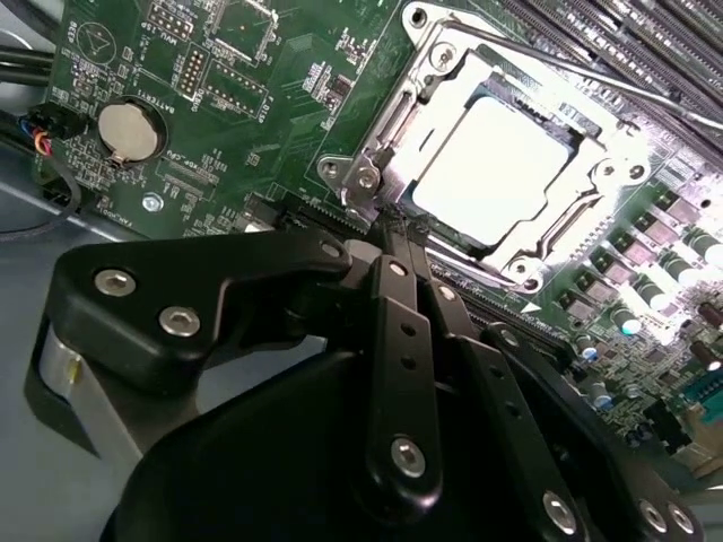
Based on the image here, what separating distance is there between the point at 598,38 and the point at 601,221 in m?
0.065

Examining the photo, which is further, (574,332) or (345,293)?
(574,332)

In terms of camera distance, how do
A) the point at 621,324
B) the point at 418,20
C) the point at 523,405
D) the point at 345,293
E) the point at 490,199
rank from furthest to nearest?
1. the point at 621,324
2. the point at 490,199
3. the point at 418,20
4. the point at 345,293
5. the point at 523,405

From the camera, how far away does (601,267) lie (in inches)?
6.90

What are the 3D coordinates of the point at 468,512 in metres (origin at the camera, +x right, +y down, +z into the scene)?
(0.016, 0.037, 0.067)

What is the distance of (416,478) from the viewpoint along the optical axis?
0.060 meters

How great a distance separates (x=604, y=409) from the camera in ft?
0.720

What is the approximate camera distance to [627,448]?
92mm

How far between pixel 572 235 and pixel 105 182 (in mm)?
177

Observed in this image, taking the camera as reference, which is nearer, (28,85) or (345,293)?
(345,293)

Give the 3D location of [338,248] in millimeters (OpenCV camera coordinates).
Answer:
(-5, -5, 116)

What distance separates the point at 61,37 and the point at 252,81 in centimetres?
6.2

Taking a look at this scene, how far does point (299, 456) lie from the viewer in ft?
0.212

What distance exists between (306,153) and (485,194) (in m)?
0.064

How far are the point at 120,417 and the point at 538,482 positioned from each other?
2.49 inches

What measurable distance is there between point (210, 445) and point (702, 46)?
0.172 meters

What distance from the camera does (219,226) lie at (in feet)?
0.574

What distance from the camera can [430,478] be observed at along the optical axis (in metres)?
0.061

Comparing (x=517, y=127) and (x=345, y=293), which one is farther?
(x=517, y=127)

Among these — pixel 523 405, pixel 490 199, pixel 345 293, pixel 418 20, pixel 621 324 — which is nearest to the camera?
pixel 523 405

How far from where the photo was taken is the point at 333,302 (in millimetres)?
109

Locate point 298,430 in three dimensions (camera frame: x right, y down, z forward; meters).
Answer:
(-0.009, 0.025, 0.068)

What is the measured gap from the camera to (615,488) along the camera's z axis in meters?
0.080
